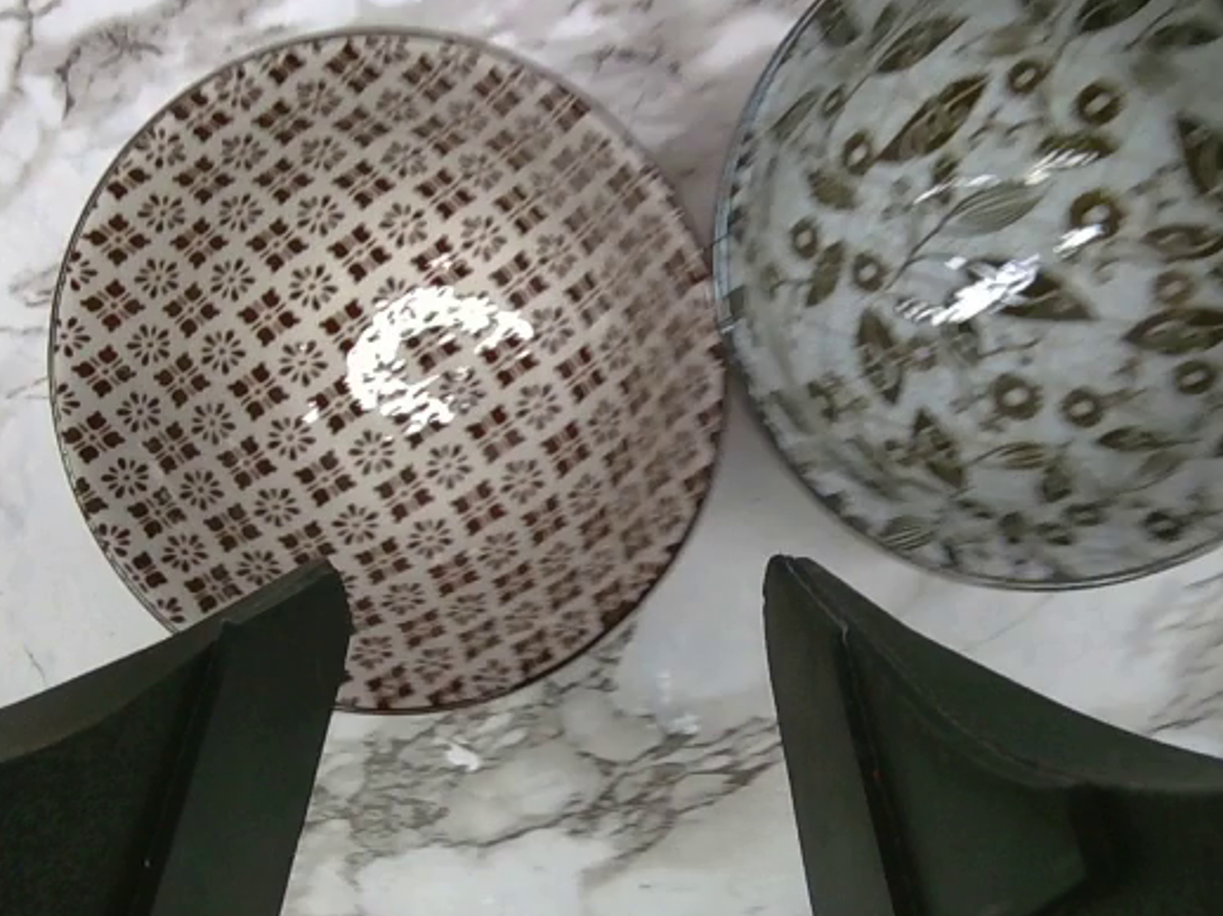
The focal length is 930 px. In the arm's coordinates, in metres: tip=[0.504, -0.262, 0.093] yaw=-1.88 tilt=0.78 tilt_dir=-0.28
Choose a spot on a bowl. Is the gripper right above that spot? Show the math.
Bowl: pixel (1032, 204)
Spot straight below the gripper: (566, 538)
Error right in the picture ≈ 0.099 m
Error up in the picture ≈ 0.069 m
Picture right, in the arm's axes = (cos(yaw), sin(yaw)) = (cos(-1.88), sin(-1.88)) = (-0.304, -0.953)
Picture up, in the arm's axes = (-sin(yaw), cos(yaw)) = (0.953, -0.304)
Move = error right × picture right + error up × picture up = 0.099 × (-0.304, -0.953) + 0.069 × (0.953, -0.304) = (0.036, -0.115) m
Goal = tip + move = (0.504, -0.262) + (0.036, -0.115) = (0.540, -0.377) m
Length of the move = √(0.036² + (-0.115)²) = 0.121 m
Lined up (within 0.02 m)? 0.121 ≥ 0.02, so no
